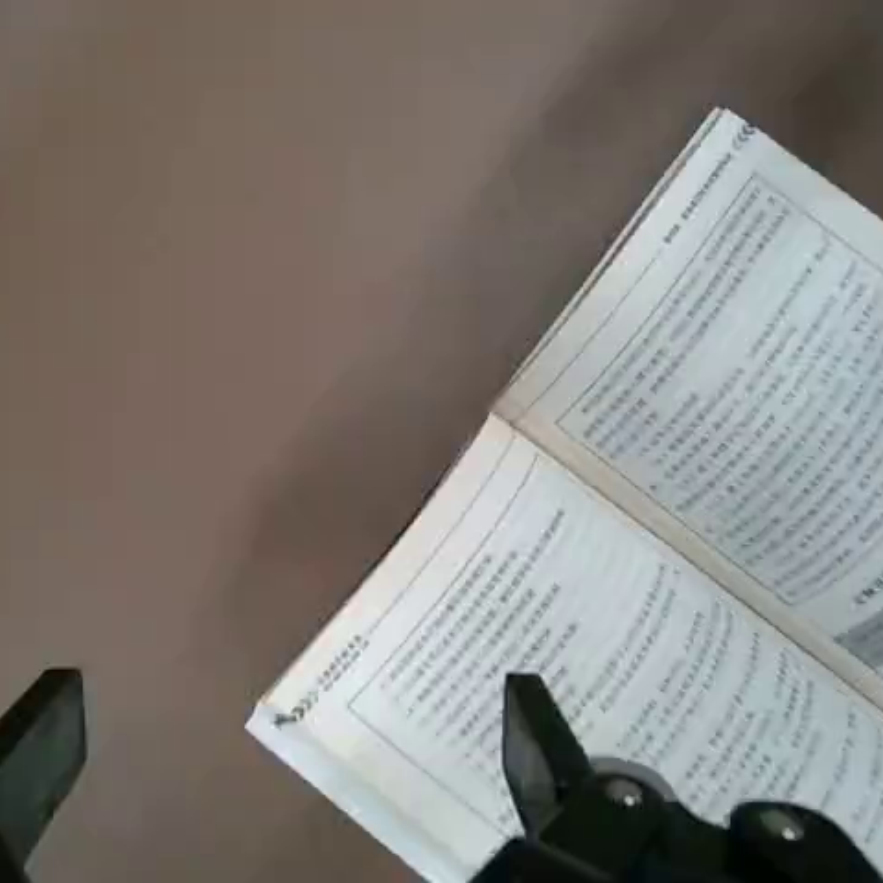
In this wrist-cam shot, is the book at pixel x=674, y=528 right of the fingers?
Yes
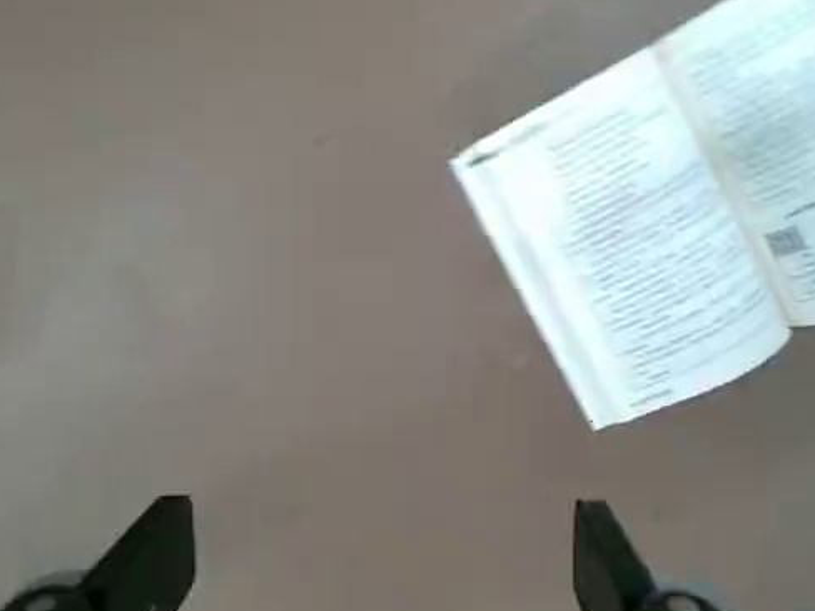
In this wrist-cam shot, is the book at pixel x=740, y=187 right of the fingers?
Yes
